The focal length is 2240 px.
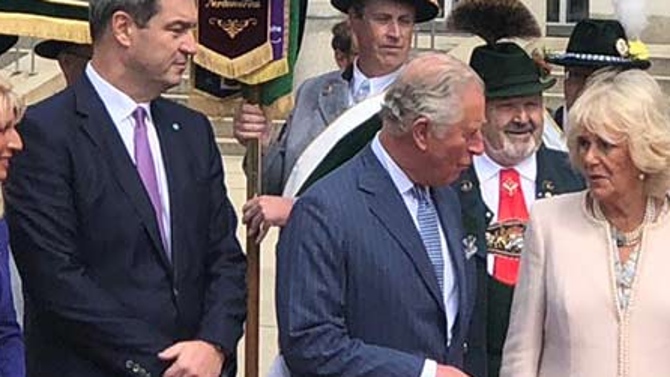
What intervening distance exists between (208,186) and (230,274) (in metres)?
0.23

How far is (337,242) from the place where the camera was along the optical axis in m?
5.13

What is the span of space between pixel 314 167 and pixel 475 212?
735mm

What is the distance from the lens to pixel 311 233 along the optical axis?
5141 mm

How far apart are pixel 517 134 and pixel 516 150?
5 cm

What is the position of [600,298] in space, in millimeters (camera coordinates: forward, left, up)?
(5116, -608, -251)

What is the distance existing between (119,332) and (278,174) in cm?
201

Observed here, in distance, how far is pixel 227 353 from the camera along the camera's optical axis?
18.3 ft

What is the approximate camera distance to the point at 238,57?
6641 millimetres

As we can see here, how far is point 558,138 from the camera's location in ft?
21.1

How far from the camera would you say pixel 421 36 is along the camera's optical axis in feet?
64.2

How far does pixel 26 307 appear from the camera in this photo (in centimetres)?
572

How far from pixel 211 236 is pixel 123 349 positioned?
46 cm

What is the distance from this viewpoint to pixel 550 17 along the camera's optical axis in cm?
2266

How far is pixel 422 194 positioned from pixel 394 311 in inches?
11.7

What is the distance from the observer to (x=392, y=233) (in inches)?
203

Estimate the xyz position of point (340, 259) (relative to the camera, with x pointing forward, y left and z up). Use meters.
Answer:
(5.13, -0.01, -0.16)

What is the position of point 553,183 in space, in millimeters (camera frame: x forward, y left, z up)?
(6065, -593, 12)
